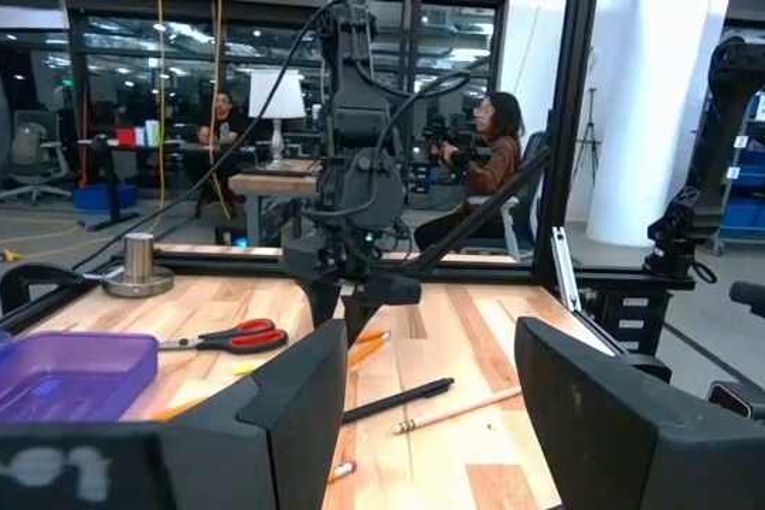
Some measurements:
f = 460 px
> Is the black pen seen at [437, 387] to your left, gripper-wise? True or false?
False.
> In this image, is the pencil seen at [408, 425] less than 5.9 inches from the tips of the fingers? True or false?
False.
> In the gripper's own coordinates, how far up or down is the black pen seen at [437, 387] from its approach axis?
22.8 centimetres down.
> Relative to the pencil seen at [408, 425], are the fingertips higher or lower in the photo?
Higher.
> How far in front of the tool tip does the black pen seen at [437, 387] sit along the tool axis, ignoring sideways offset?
30.1 centimetres.
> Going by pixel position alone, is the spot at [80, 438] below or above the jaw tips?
Below.
